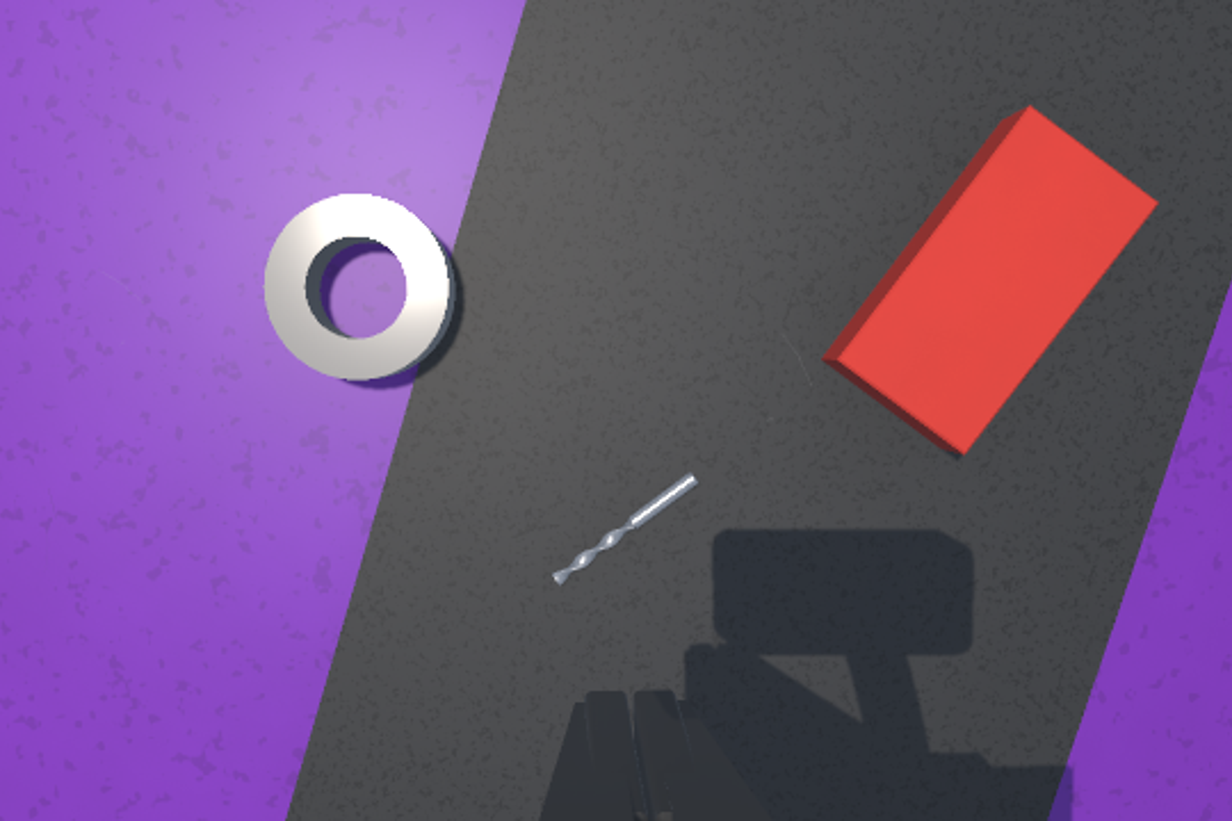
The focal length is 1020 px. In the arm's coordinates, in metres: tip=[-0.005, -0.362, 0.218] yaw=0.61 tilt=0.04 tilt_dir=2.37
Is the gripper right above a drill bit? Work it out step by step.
Drill bit: pixel (628, 525)
Spot straight below the gripper: (600, 549)
Gap right in the image ≈ 0.010 m
Gap up in the image ≈ 0.008 m
Image right, in the arm's axes = (cos(yaw), sin(yaw)) = (cos(0.61), sin(0.61)) = (0.820, 0.573)
Image up, in the arm's axes = (-sin(yaw), cos(yaw)) = (-0.573, 0.820)
Move = gap right * image right + gap up * image up = 0.010 * (0.820, 0.573) + 0.008 * (-0.573, 0.820) = (0.004, 0.012) m
New position = tip + move = (-0.005, -0.362) + (0.004, 0.012) = (-0.001, -0.350) m
Length of the move = sqrt(0.004^2 + 0.012^2) = 0.013 m
Lined up (within 0.02 m)? 0.013 < 0.02, so yes
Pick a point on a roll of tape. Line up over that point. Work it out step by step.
Roll of tape: pixel (309, 265)
Spot straight below the gripper: (600, 549)
Gap right in the image ≈ -0.088 m
Gap up in the image ≈ 0.093 m
Image right, in the arm's axes = (cos(yaw), sin(yaw)) = (cos(0.61), sin(0.61)) = (0.820, 0.573)
Image up, in the arm's axes = (-sin(yaw), cos(yaw)) = (-0.573, 0.820)
Move = gap right * image right + gap up * image up = -0.088 * (0.820, 0.573) + 0.093 * (-0.573, 0.820) = (-0.125, 0.026) m
New position = tip + move = (-0.005, -0.362) + (-0.125, 0.026) = (-0.130, -0.336) m
Length of the move = sqrt((-0.125)^2 + 0.026^2) = 0.128 m
Lined up before moving (within 0.02 m)? 0.128 >= 0.02, so no
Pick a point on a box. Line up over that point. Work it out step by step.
Box: pixel (989, 279)
Spot straight below the gripper: (600, 549)
Gap right in the image ≈ 0.120 m
Gap up in the image ≈ 0.084 m
Image right, in the arm's axes = (cos(yaw), sin(yaw)) = (cos(0.61), sin(0.61)) = (0.820, 0.573)
Image up, in the arm's axes = (-sin(yaw), cos(yaw)) = (-0.573, 0.820)
Move = gap right * image right + gap up * image up = 0.120 * (0.820, 0.573) + 0.084 * (-0.573, 0.820) = (0.050, 0.138) m
New position = tip + move = (-0.005, -0.362) + (0.050, 0.138) = (0.045, -0.224) m
Length of the move = sqrt(0.050^2 + 0.138^2) = 0.147 m
Lined up before moving (within 0.02 m)? 0.147 >= 0.02, so no
